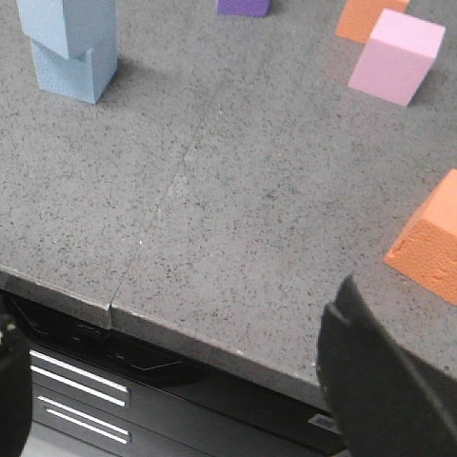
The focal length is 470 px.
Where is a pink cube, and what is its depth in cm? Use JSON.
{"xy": [404, 45], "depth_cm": 44.0}
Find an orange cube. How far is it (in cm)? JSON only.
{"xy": [359, 18], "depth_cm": 52.4}
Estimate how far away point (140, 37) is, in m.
0.527
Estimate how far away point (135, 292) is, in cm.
34.1
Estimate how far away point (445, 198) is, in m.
0.331
